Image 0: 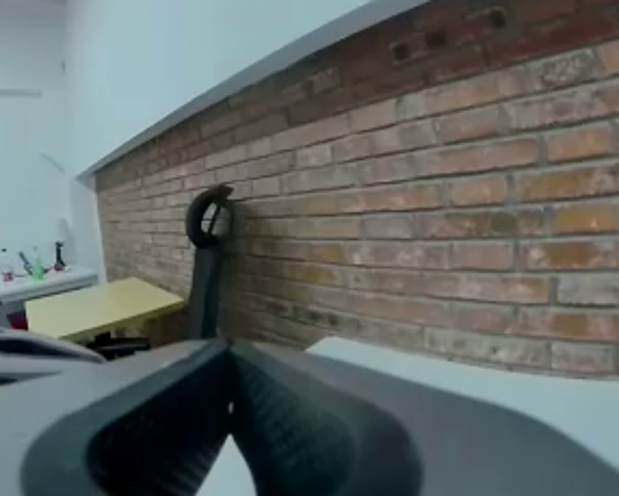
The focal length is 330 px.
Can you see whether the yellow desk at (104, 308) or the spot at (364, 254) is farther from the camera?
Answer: yellow desk at (104, 308)
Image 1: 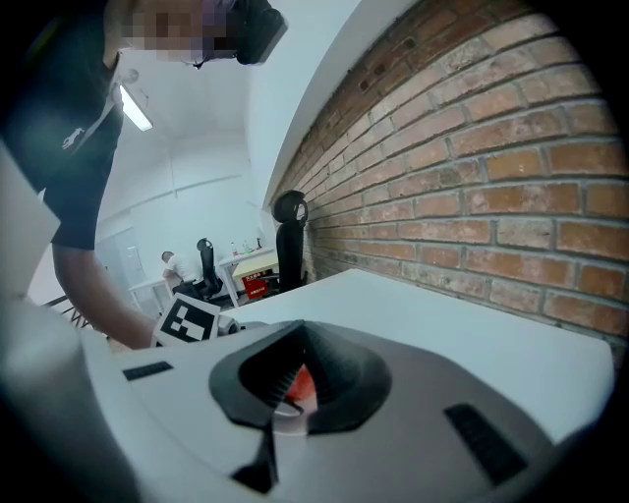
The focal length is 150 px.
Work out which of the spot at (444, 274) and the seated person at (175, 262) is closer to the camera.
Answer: spot at (444, 274)
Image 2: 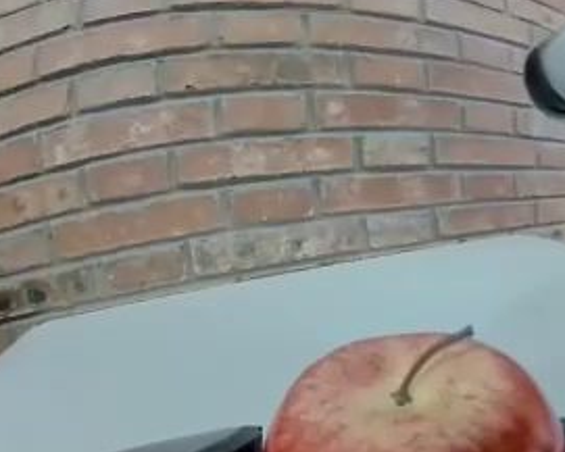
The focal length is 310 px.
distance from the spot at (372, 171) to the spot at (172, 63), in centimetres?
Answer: 29.8
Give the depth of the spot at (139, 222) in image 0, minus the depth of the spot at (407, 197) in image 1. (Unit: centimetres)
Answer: 115.0
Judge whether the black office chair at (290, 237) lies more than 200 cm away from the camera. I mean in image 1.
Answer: no
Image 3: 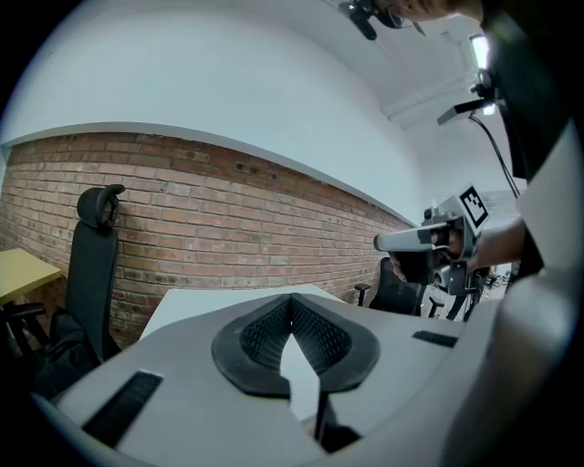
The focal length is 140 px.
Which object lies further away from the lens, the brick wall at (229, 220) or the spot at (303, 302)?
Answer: brick wall at (229, 220)
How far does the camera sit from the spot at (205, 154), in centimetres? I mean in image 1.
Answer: 184.7
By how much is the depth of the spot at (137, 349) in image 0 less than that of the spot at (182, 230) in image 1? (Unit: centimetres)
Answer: 76.6
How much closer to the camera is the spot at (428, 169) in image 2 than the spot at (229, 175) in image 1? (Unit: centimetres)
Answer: 159.0
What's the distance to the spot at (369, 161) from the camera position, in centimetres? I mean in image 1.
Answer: 40.5
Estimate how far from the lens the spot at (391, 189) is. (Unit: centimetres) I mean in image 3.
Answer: 121.8
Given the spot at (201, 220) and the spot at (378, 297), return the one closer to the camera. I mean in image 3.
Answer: spot at (201, 220)
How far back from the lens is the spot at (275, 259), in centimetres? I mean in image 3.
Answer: 73.7
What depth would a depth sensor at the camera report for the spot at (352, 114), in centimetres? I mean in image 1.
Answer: 38.2
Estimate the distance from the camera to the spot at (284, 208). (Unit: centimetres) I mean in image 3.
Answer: 75.5
